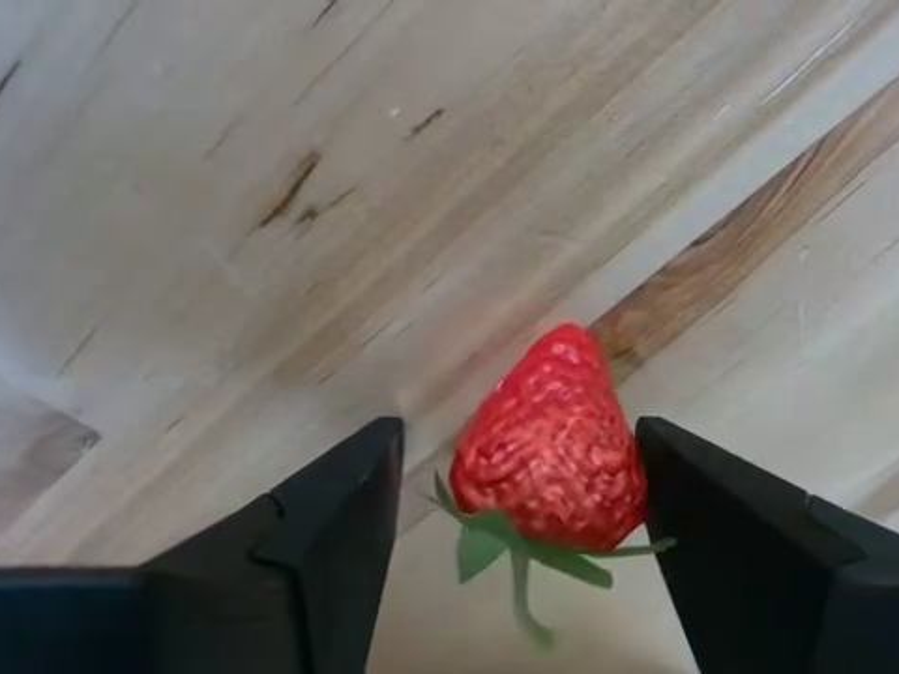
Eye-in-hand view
In the gripper's forward direction, the gap from the tips to the green leaf at (540,635) measures 2.0 cm.
Relative to the jaws, the side-to-side position of the green leaf at (540,635) is 0.7 cm right.
The camera is separated from the glossy red strawberry by 8.8 cm.
Seen from the hand camera, aiming at the green leaf at (540,635) calls for a shift down.
